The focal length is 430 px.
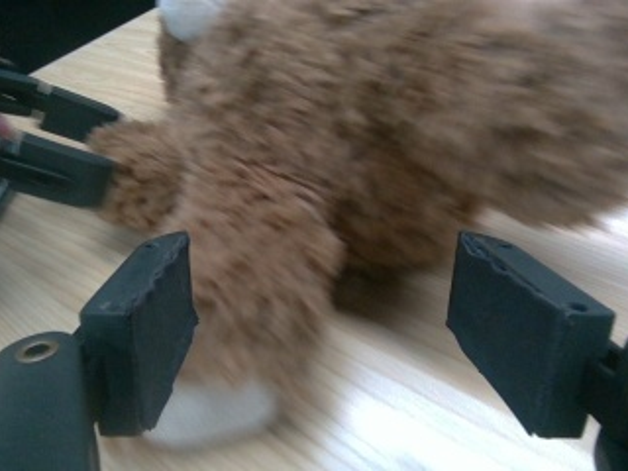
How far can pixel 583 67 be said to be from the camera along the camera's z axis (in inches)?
4.78

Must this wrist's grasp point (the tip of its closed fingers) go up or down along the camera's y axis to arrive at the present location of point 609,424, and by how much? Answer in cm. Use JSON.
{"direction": "down", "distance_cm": 2.2}

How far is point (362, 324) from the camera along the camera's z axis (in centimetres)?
18.4

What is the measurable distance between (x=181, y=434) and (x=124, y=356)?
0.329 feet

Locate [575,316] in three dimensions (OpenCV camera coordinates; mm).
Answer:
(40, 12, 67)

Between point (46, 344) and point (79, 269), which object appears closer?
point (46, 344)

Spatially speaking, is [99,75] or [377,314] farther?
[99,75]

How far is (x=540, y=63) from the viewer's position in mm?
123

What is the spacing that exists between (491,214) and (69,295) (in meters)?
0.219

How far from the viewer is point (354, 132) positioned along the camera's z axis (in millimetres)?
153

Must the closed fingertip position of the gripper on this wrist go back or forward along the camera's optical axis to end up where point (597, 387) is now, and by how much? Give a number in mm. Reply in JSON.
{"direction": "back", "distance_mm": 45}

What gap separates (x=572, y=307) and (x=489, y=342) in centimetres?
2.0

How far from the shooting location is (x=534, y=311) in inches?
2.89

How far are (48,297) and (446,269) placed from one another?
200 mm

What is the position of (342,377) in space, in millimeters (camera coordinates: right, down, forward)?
(11, 56, 169)

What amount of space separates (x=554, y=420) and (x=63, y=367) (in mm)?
77

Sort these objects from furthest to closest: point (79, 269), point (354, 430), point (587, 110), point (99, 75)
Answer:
point (99, 75) > point (79, 269) > point (354, 430) > point (587, 110)

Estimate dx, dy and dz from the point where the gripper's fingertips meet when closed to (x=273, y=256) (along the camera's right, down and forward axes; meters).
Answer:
(-0.015, 0.001, 0.034)

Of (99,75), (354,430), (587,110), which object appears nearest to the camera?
(587,110)

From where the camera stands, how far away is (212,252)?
0.472 feet

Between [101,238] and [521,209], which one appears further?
[101,238]

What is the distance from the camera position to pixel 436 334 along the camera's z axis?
17.8 centimetres

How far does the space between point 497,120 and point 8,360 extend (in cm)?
13.1

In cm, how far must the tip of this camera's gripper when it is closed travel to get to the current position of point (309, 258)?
3.7

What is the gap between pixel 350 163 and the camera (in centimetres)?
15.7

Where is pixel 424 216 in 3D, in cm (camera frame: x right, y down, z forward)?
(4.1, -0.7, 16.4)

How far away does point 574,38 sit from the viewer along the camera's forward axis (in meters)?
0.121
